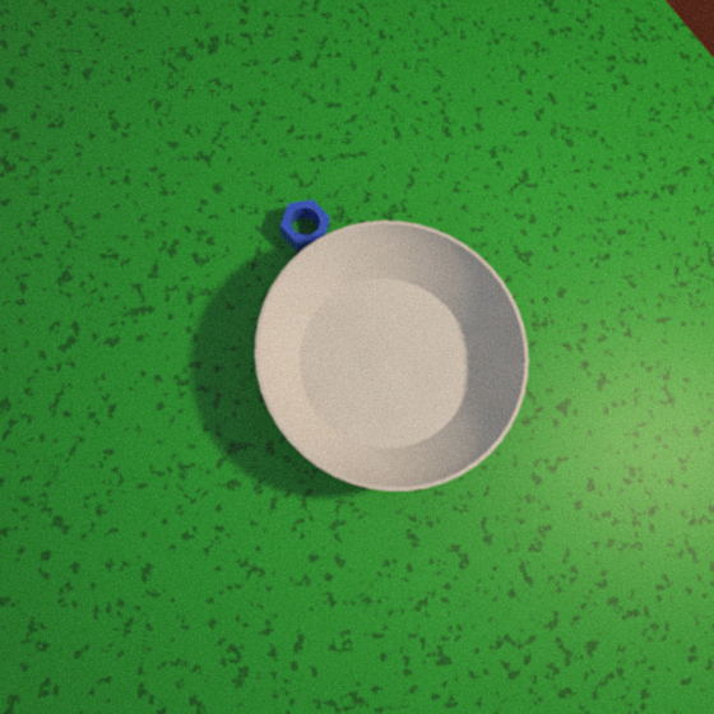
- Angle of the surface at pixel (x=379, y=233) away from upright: 31°
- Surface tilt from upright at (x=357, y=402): 90°
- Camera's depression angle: 76°
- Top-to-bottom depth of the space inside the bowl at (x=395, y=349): 22 millimetres
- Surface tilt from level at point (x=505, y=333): 55°
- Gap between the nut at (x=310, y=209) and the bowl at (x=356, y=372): 15 millimetres
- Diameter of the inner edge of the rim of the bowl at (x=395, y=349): 107 millimetres
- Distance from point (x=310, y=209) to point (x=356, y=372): 76 millimetres
